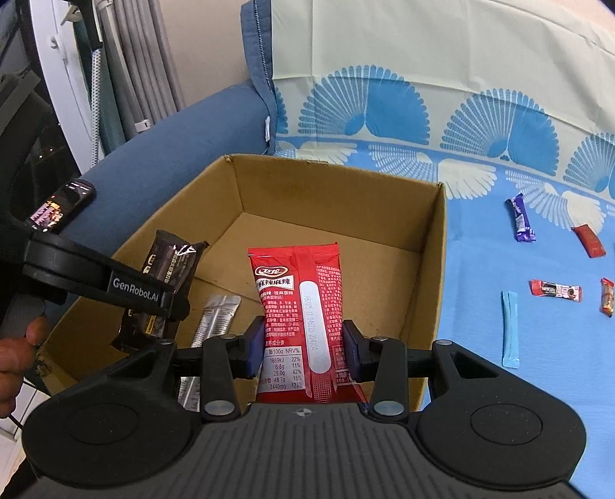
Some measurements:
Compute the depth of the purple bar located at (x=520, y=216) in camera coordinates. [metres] 0.363 metres
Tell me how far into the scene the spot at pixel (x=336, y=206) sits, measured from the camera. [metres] 0.339 metres
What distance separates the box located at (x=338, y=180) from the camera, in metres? 0.312 metres
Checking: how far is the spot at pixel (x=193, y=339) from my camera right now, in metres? 0.270 metres
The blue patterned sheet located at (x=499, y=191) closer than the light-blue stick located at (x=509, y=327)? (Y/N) N
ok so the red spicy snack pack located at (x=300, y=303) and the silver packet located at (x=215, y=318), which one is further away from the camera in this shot the silver packet
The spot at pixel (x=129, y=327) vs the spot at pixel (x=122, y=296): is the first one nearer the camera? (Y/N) N
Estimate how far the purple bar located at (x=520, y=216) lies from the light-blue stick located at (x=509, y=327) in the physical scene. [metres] 0.205 metres
